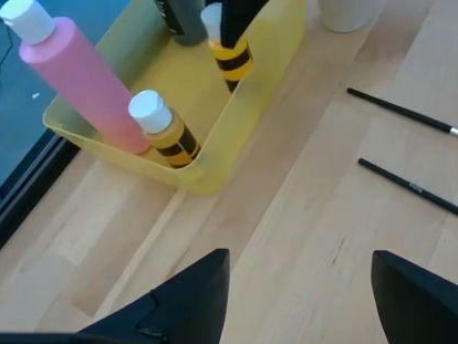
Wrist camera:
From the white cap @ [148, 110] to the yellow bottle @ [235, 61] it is 9.8 cm.
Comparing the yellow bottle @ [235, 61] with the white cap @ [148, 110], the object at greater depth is the yellow bottle.
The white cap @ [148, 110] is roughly 3.3 cm across.
